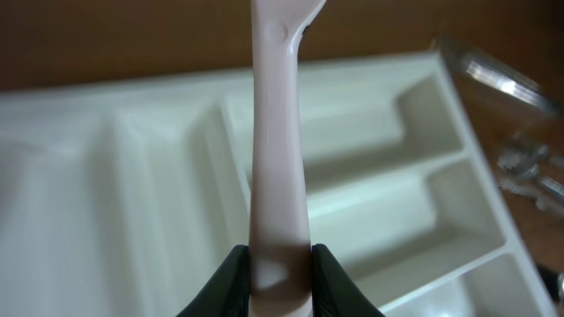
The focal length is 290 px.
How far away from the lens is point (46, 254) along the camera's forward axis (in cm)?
21.0

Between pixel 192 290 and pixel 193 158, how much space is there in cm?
11.1

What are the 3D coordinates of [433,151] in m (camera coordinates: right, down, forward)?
(0.176, -0.009, 0.334)

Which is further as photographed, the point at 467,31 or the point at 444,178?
the point at 467,31

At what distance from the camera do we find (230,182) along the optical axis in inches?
9.20

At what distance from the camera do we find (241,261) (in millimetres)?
80

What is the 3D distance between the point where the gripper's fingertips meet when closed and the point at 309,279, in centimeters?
1.2

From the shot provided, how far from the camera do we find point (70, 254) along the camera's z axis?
215mm

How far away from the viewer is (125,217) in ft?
0.723

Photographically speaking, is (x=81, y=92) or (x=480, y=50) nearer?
(x=81, y=92)

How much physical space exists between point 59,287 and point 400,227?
12.12 inches

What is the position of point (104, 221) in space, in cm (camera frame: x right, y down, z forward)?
(-14.3, 5.0, 22.7)

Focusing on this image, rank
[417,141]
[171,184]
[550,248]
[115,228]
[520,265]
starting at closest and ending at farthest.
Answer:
[115,228] < [171,184] < [520,265] < [417,141] < [550,248]

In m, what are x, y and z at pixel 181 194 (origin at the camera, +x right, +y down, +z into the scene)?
(-0.089, 0.031, 0.250)

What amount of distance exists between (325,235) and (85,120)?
0.224 m

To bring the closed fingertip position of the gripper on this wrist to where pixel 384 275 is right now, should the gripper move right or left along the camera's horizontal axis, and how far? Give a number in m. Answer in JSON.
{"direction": "right", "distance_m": 0.098}

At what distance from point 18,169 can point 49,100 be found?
0.200 ft

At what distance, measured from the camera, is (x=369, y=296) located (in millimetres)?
243

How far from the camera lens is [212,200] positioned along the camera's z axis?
253mm

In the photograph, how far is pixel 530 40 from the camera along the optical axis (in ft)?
1.652

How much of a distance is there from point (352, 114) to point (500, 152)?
23.1cm

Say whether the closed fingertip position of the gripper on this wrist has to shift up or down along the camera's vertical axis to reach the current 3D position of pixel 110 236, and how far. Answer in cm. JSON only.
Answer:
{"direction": "down", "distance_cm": 2.8}

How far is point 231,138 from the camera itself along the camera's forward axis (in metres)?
0.229

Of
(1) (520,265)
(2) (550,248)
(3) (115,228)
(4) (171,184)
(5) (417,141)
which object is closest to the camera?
(3) (115,228)

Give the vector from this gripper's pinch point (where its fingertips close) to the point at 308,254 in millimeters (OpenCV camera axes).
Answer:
(10, -2, 1)

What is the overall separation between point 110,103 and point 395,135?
0.294 m
